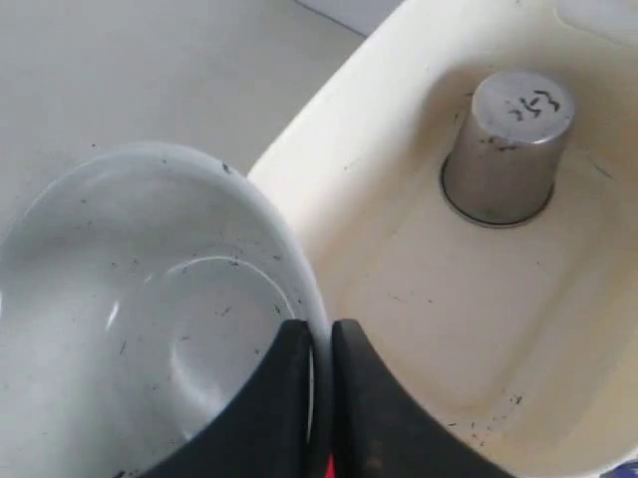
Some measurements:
Operator: Work out which of the cream bin at pixel 419,289 and point 314,333 is closer to the camera.
Robot: point 314,333
Operator: Give me the depth of the pale bowl at pixel 139,299. Measure in cm.
Robot: 16.1cm
Operator: Which would the camera see as farther away: point 485,247 or the steel cup at pixel 508,144?
Robot: point 485,247
Operator: Distance of point 22,60 from the lens? Measure in cm.
Robot: 47.3cm
